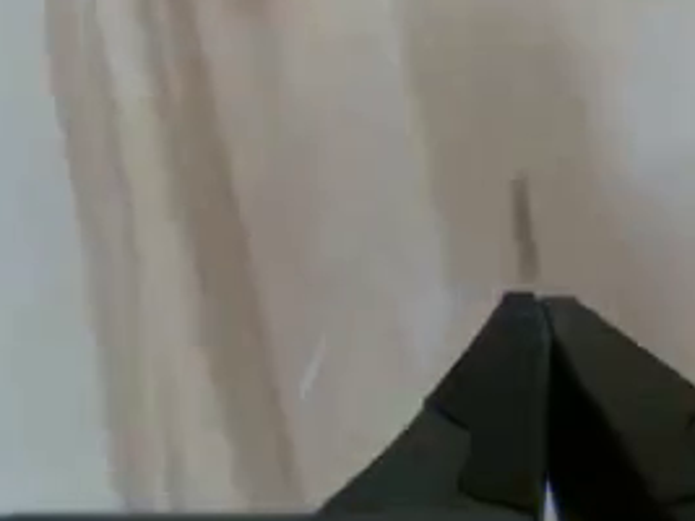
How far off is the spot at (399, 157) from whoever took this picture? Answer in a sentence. Along the camera's viewing axis, the spot at (399, 157) is 12.5 cm out.
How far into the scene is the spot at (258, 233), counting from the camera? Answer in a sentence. The camera's distance to the spot at (258, 233) comes out to 13.1 cm.
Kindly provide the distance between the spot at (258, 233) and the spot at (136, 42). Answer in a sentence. The spot at (136, 42) lies at a distance from the spot at (258, 233) of about 3.4 cm.
